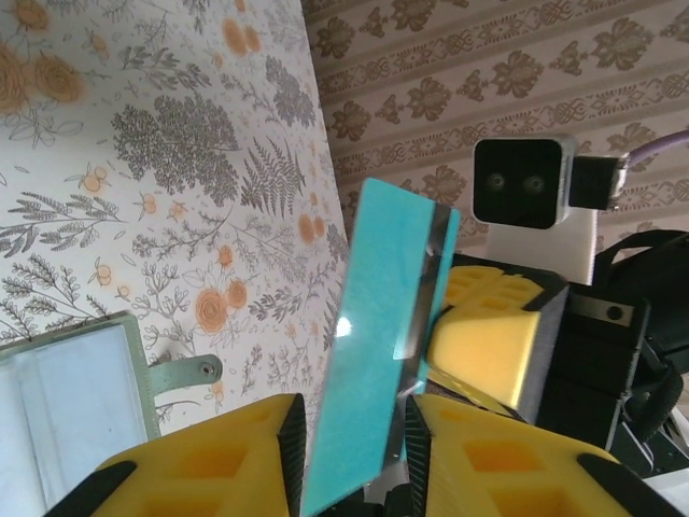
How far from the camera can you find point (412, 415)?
0.088 meters

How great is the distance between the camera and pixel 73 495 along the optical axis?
55 mm

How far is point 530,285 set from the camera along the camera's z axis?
0.538 ft

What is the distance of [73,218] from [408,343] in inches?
9.64

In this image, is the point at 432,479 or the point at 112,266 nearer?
the point at 432,479

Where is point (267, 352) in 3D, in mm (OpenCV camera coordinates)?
(-85, 98, 440)

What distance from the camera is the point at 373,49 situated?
27.21 inches

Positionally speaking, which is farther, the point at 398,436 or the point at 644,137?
the point at 644,137

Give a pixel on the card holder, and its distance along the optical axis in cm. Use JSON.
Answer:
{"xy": [65, 400], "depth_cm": 23.9}

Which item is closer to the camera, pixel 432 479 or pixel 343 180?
pixel 432 479

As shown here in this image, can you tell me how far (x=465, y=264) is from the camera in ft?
0.660

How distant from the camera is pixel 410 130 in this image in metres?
0.690

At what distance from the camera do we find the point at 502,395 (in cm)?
13.4

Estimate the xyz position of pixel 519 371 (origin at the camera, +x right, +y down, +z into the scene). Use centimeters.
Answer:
(5.5, 3.6, 13.4)

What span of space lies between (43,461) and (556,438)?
26.5 centimetres

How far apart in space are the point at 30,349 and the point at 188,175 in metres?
0.189

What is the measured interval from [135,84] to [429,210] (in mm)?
307

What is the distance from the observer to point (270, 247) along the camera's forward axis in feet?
1.556
